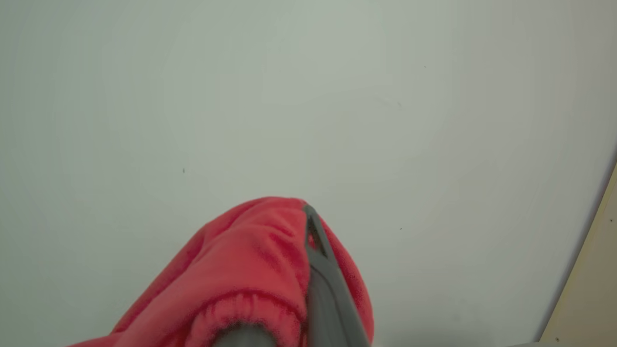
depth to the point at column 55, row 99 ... 466 mm
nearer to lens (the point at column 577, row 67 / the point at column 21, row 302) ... the point at column 21, row 302
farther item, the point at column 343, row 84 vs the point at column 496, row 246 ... the point at column 496, row 246
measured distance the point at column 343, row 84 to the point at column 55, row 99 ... 524 mm
